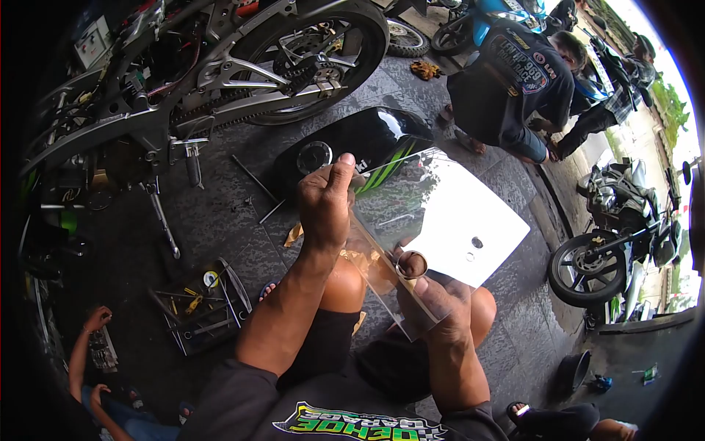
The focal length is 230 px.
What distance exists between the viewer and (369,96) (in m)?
0.960

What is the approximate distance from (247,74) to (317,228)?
50.1 centimetres

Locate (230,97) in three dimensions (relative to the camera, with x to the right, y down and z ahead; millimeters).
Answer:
(-321, -295, 421)

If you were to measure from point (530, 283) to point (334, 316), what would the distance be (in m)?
1.062

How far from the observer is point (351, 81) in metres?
0.763

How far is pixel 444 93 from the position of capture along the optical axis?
1097mm

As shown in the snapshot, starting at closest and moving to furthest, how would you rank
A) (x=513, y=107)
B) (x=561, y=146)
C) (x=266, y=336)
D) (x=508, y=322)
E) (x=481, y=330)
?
1. (x=266, y=336)
2. (x=481, y=330)
3. (x=513, y=107)
4. (x=508, y=322)
5. (x=561, y=146)

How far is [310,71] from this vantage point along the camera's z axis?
0.397 metres

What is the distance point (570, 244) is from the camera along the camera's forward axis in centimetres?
92.2

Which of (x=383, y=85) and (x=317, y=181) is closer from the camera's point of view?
(x=317, y=181)

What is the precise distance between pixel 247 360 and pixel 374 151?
63.4cm

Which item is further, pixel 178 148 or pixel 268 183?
pixel 268 183

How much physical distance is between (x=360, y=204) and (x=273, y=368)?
0.618 m

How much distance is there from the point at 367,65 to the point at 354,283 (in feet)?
2.433

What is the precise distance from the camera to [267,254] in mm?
689

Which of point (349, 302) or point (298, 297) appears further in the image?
point (349, 302)

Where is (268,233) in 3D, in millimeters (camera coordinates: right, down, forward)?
(-318, 46, 708)

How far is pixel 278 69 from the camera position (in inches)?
22.76

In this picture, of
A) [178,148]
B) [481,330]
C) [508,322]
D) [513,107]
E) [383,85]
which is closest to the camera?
[481,330]

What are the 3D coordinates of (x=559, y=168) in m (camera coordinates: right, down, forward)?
(1.641, -0.427, 1.327)

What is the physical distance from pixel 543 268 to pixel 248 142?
154.5cm

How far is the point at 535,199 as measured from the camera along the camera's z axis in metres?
1.059

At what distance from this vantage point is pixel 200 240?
63.9 cm
